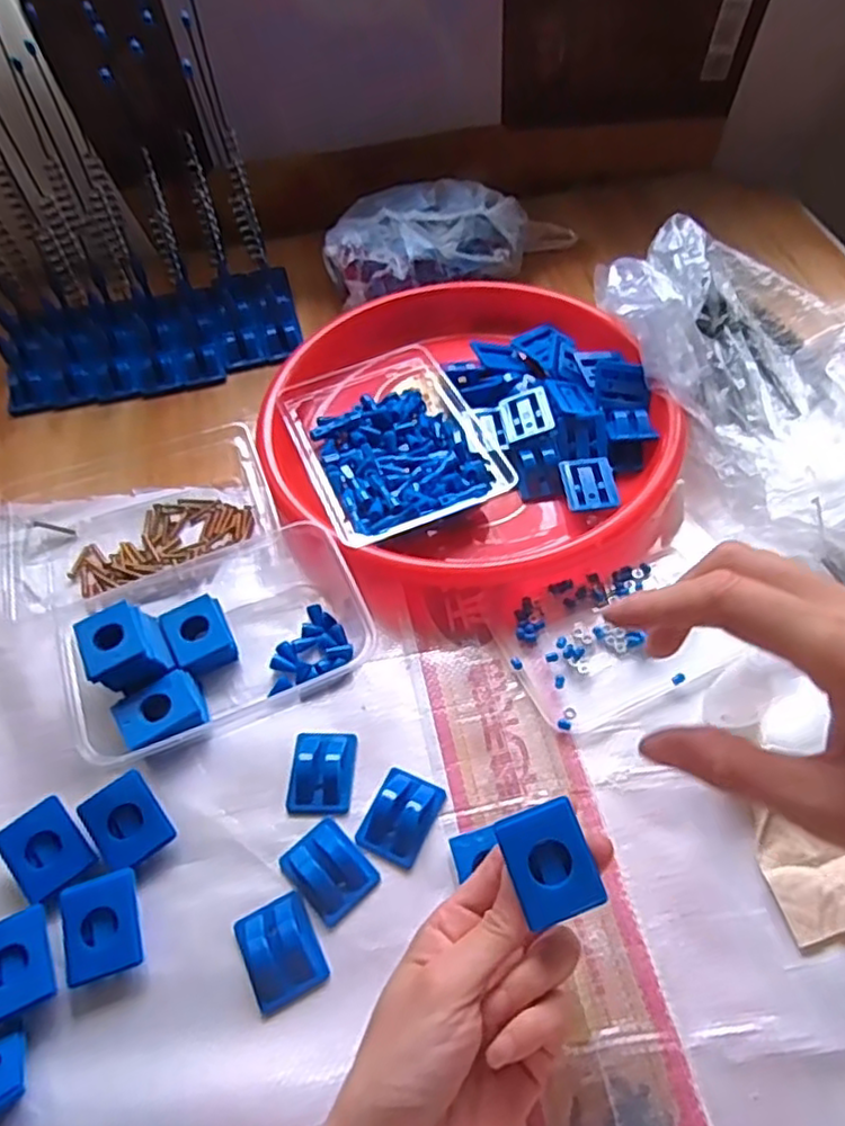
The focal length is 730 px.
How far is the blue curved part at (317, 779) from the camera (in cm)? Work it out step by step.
Opposite edges: (319, 733), (319, 816)
True size: about 4.5 cm
Apparent size = 816 - 733 = 83 px
Distance = focal length * true size / apparent size = 730 * 4.5 / 83 = 39.6 cm
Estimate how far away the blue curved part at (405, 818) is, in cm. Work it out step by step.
Opposite edges: (420, 778), (380, 858)
True size: about 4.7 cm
Apparent size = sqrt((420 - 380)^2 + (858 - 778)^2) = 89 px
Distance = focal length * true size / apparent size = 730 * 4.7 / 89 = 38.6 cm
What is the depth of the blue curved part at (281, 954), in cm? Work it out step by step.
Opposite edges: (262, 907), (298, 999)
True size: about 4.7 cm
Apparent size = sqrt((298 - 262)^2 + (999 - 907)^2) = 99 px
Distance = focal length * true size / apparent size = 730 * 4.7 / 99 = 34.7 cm
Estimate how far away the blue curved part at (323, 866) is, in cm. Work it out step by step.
Opposite edges: (300, 839), (357, 904)
True size: about 4.4 cm
Apparent size = sqrt((357 - 300)^2 + (904 - 839)^2) = 86 px
Distance = focal length * true size / apparent size = 730 * 4.4 / 86 = 37.3 cm
